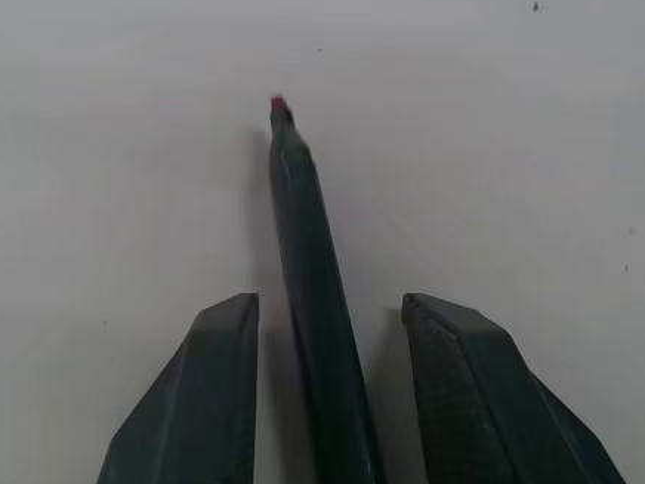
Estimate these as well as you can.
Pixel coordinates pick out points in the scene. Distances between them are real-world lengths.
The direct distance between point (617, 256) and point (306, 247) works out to 2.4 inches.
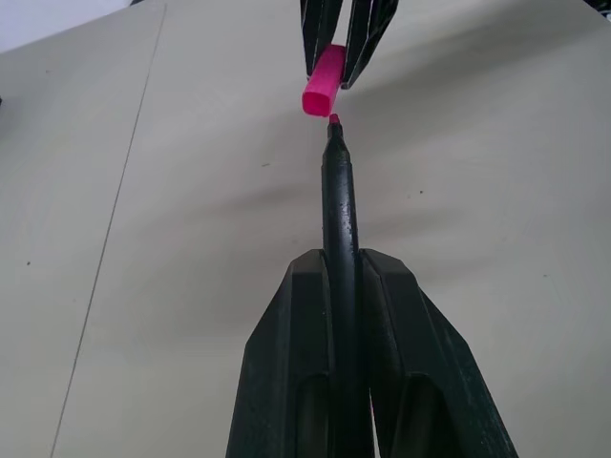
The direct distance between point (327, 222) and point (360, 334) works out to 1.2 inches.
